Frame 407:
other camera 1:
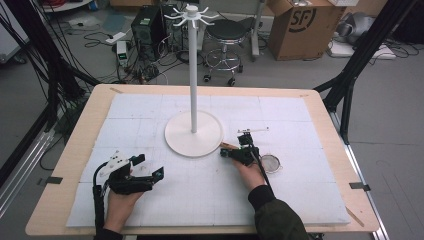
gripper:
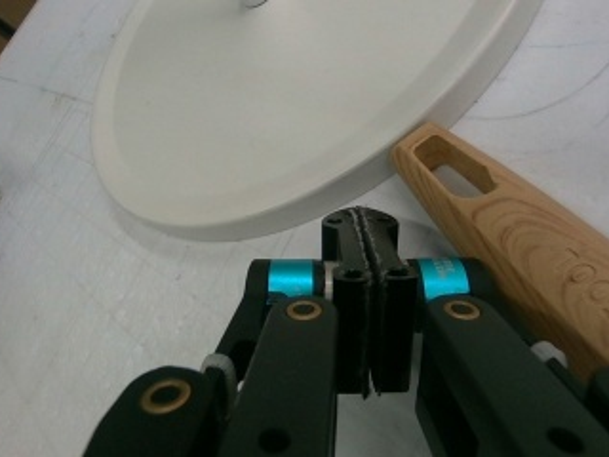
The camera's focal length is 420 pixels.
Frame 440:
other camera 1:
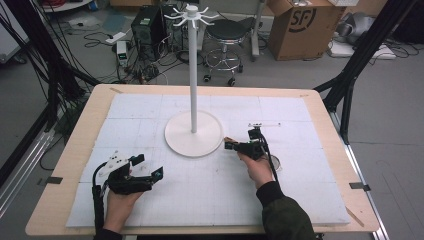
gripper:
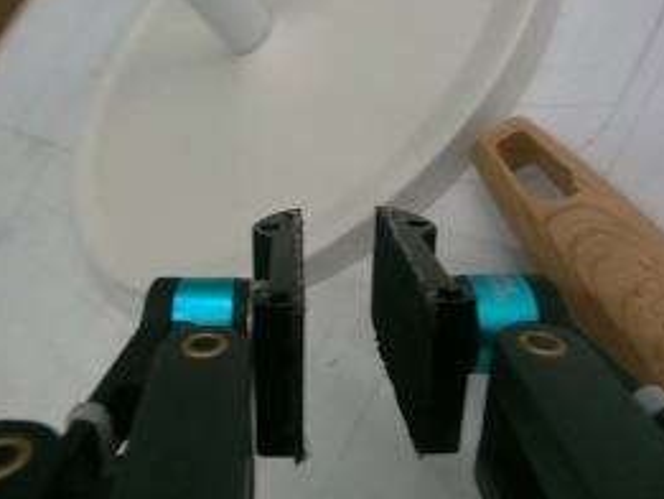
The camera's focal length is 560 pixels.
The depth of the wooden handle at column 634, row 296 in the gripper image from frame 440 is 9.8cm.
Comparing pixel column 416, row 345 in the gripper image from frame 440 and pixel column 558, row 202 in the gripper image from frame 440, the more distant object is pixel column 558, row 202 in the gripper image from frame 440.
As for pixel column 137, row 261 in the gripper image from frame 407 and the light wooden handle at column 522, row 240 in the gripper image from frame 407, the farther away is pixel column 137, row 261 in the gripper image from frame 407.
